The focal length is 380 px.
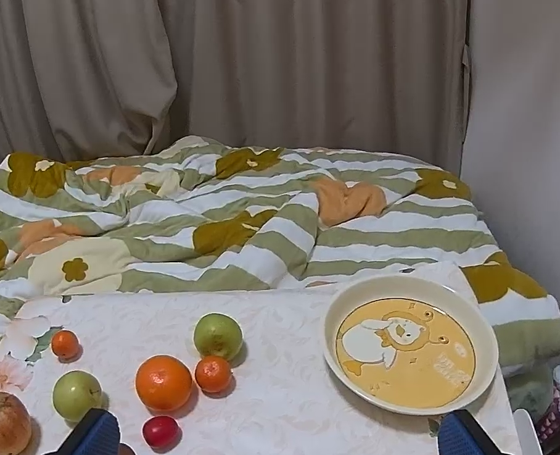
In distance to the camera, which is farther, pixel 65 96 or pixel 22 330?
pixel 65 96

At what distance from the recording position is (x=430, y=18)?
1.207 metres

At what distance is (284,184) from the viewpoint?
1.146 meters

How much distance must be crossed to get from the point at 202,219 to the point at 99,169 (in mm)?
478

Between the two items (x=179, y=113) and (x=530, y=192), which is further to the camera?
(x=179, y=113)

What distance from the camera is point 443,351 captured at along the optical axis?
0.379 m

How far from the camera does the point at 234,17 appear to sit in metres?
1.275

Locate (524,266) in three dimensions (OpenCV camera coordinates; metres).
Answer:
(0.723, 0.079, 0.950)

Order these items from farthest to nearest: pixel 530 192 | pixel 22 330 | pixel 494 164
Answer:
pixel 494 164, pixel 530 192, pixel 22 330

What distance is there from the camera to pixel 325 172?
1160 mm

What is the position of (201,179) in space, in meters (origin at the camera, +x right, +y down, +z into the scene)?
(-0.251, -0.159, 1.206)

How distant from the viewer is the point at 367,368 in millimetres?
367

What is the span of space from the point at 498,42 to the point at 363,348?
114.6cm

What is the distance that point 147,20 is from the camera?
1.142 meters

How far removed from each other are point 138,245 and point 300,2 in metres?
1.036

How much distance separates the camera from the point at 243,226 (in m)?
0.896

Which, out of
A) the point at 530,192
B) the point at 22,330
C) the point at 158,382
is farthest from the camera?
the point at 530,192

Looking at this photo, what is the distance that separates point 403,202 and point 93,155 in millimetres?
1200

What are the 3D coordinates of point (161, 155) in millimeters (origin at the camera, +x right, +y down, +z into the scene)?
(-440, -286, 1374)

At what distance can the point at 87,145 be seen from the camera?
1.388m

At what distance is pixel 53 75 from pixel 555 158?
1691mm

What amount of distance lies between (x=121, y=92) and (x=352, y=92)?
2.850ft

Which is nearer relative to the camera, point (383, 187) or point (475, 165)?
point (383, 187)
